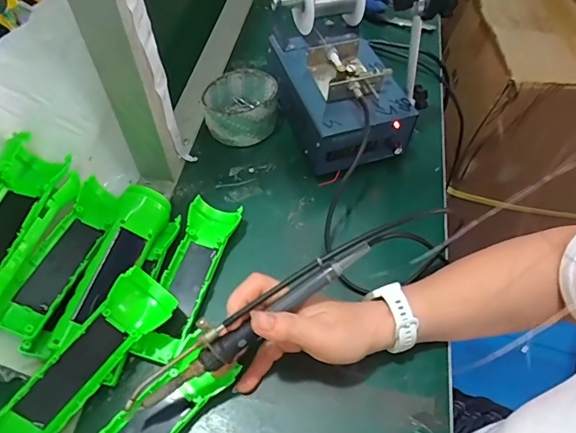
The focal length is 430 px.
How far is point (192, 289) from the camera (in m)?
0.389
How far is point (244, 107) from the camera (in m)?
0.497
